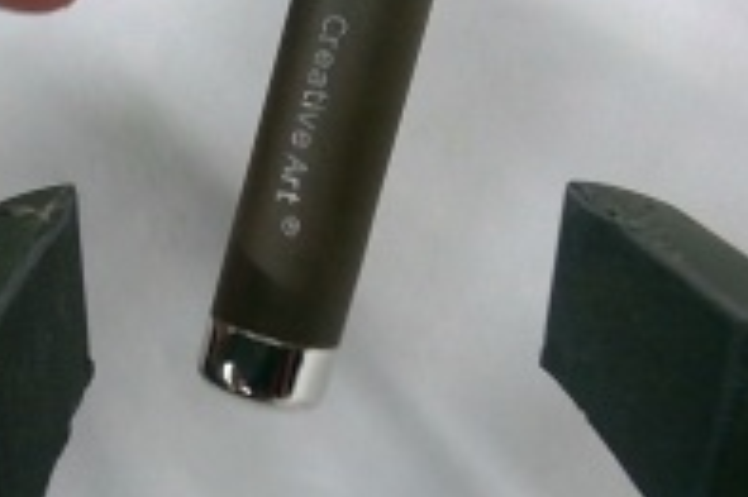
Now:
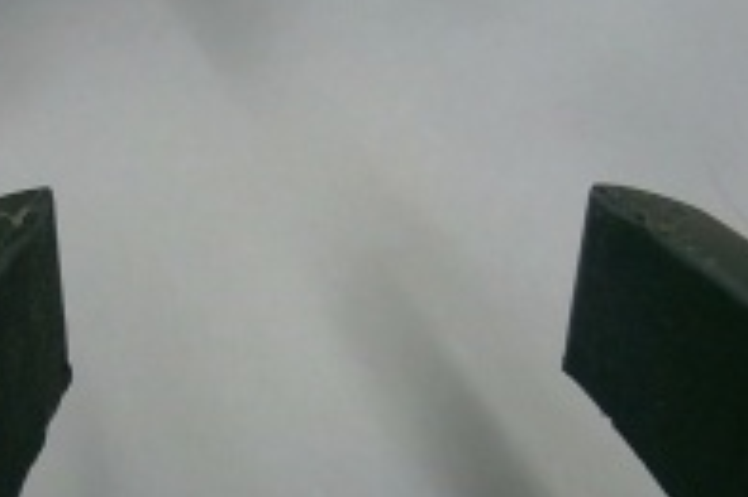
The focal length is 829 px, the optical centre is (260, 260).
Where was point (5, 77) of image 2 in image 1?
out of view
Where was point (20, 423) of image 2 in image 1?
on the gripper
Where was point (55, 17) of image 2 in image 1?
out of view
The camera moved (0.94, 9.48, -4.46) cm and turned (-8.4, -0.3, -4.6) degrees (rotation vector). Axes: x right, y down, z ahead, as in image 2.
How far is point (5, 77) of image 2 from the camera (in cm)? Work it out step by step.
In image 1: out of view, so can't triangulate
Depth ≈ 22.5 cm
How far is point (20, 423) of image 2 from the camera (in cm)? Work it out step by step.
In image 1: it moves with the camera, so can't triangulate
Depth ≈ 8.8 cm
